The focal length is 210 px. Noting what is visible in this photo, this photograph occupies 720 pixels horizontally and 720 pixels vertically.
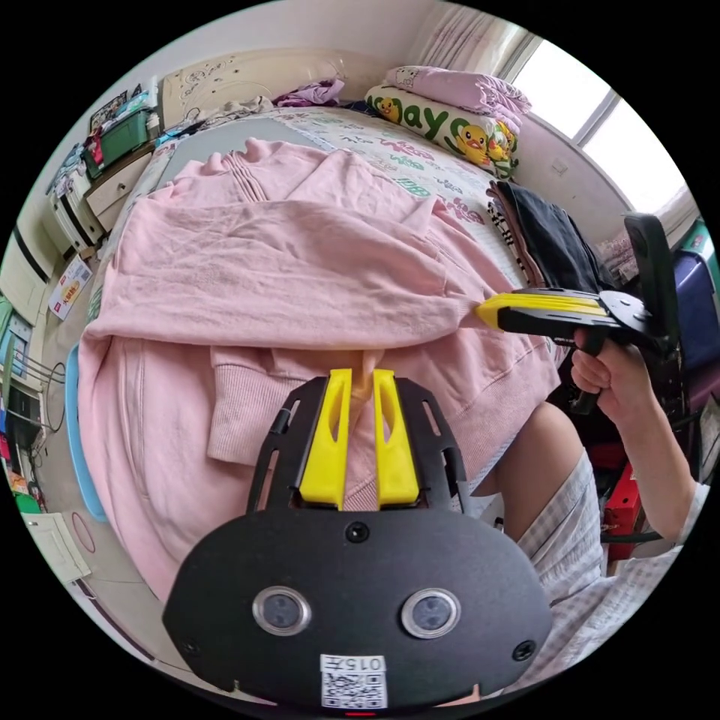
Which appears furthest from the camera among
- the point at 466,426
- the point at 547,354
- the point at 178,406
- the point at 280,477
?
the point at 547,354

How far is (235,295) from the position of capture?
144 mm

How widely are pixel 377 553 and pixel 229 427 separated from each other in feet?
0.372

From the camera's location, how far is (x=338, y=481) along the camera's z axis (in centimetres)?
6.5

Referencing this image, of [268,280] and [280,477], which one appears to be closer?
[280,477]

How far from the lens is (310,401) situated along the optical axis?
0.317ft

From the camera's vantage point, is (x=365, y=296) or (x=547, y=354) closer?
(x=365, y=296)

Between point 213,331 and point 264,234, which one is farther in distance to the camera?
point 264,234

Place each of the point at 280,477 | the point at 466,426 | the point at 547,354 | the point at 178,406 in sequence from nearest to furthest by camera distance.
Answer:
the point at 280,477, the point at 178,406, the point at 466,426, the point at 547,354

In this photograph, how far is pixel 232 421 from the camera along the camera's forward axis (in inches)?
4.55

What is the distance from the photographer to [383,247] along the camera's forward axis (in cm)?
16.7

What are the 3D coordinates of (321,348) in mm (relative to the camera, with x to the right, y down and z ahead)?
(-28, -13, 143)

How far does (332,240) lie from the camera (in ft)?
0.563

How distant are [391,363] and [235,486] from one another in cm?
14.3

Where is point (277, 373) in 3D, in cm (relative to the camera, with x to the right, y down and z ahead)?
(-5.8, 0.4, 13.7)

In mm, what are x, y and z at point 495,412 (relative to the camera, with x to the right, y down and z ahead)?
(123, 42, 169)

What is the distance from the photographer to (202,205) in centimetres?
18.8

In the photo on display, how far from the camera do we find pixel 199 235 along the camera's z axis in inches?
6.45

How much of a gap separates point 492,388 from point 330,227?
0.703ft

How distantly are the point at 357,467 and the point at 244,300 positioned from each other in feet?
0.485

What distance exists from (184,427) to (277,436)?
3.73 inches

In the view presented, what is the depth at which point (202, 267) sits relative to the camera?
151mm

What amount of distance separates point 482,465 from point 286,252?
0.860 feet
